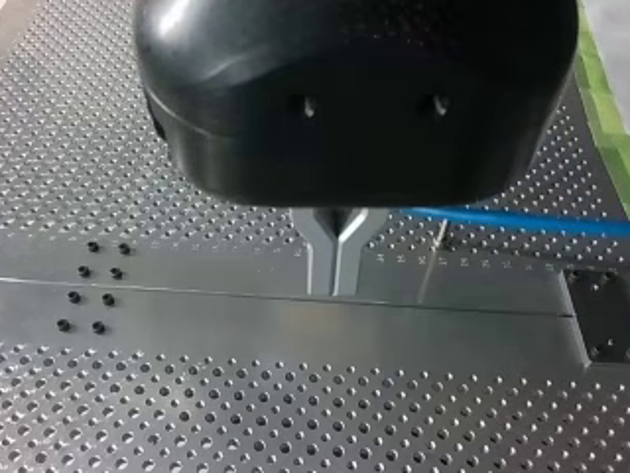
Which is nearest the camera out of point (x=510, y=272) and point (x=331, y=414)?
point (x=331, y=414)
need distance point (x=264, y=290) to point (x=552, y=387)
10.0 in
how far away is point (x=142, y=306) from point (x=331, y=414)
7.6 in
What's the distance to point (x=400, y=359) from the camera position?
19.9 in
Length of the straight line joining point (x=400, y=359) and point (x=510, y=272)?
5.9 in
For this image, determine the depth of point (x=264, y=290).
21.5 in
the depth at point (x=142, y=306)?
20.7 in
